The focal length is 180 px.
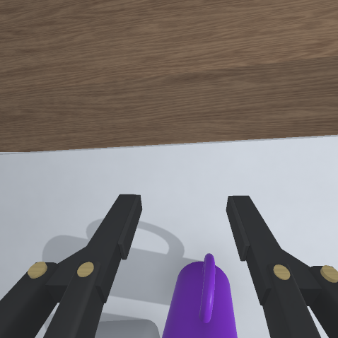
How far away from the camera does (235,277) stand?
0.223 meters

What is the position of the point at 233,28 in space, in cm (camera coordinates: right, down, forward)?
(36.0, -76.9, 95.8)

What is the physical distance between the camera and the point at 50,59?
1.233m

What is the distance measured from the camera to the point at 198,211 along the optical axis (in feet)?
0.743

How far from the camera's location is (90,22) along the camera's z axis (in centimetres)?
114.5

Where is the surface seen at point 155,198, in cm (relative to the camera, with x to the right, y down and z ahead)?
(-1.5, 3.9, 23.8)

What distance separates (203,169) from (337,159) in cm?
14.8

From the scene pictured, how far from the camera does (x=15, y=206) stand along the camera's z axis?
0.953ft

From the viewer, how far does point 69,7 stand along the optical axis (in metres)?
1.167

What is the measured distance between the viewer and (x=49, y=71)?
1.243 m

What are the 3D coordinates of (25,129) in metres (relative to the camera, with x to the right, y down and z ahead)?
(-0.972, -0.268, 1.328)

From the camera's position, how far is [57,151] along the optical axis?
265 millimetres

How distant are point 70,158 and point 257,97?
1.019 m

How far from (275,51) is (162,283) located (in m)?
1.190

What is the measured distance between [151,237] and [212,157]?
0.134 metres

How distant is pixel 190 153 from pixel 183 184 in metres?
0.041

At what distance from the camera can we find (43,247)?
0.940ft
